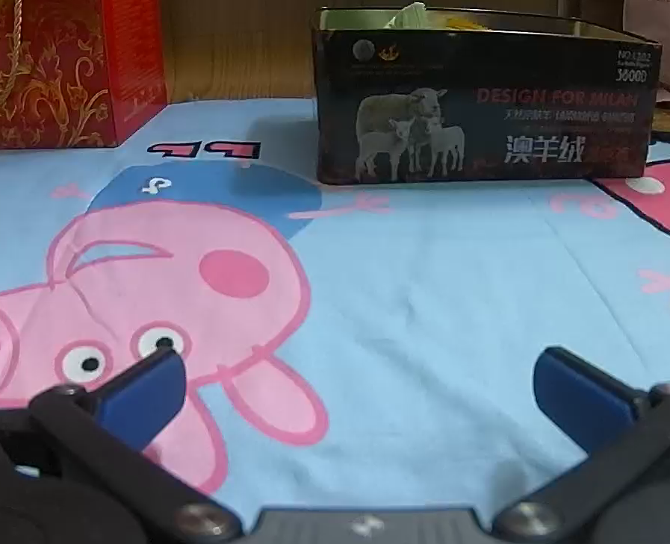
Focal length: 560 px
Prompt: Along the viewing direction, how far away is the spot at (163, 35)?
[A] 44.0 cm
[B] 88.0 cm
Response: [A]

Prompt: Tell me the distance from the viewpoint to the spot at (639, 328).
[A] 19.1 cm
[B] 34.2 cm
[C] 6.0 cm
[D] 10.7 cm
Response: [A]

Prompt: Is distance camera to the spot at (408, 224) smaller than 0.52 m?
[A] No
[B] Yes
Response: [B]

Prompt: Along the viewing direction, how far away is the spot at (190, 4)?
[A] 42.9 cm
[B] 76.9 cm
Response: [A]

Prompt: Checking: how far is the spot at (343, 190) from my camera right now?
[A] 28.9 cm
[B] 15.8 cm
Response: [A]

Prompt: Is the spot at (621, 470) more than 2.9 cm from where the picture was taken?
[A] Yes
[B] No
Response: [A]

